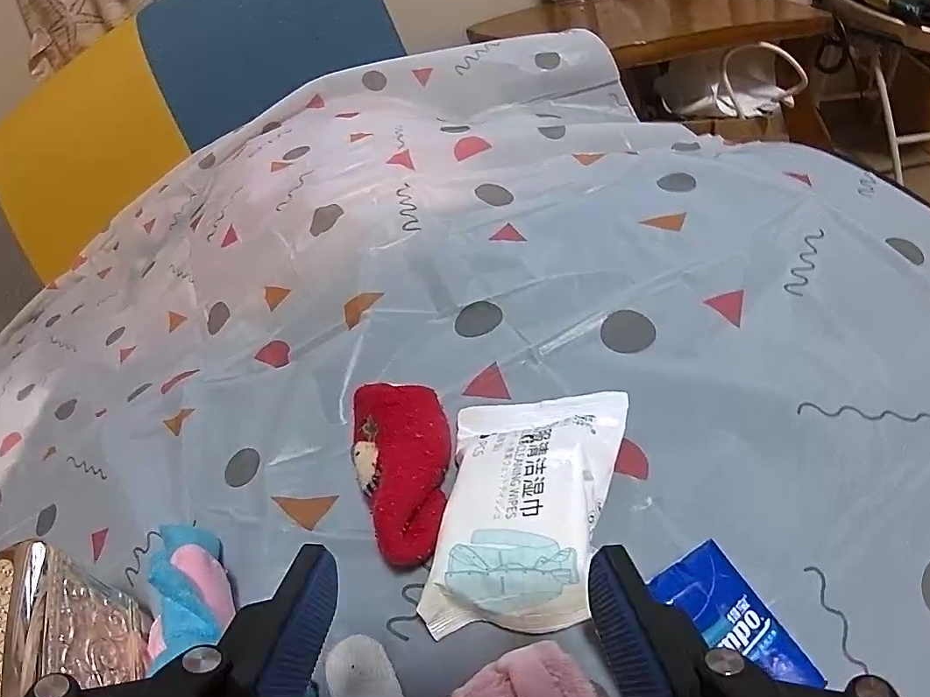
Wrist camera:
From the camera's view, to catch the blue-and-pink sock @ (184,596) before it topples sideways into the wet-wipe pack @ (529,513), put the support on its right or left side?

Right

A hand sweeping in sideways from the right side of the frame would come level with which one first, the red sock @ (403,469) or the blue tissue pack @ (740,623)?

The blue tissue pack

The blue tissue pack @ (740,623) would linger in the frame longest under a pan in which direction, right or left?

Right

